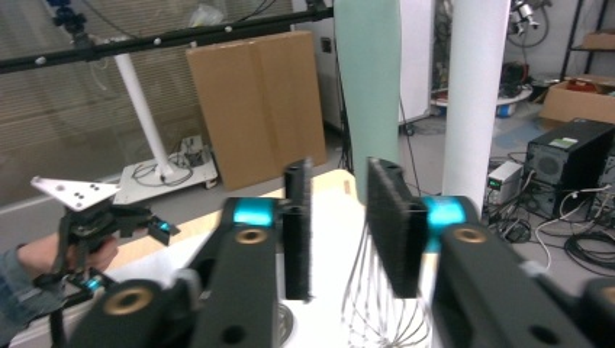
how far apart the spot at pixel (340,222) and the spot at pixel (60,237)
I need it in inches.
It comes to 17.4 in.
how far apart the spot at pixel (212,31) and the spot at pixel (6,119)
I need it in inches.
It comes to 77.4 in.
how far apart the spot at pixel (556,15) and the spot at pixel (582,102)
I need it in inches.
It comes to 38.7 in.
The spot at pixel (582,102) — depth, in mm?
About 1955 mm.
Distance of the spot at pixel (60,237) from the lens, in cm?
40.1 cm.
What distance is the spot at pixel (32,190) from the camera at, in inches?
I'd estimate 90.8 in.
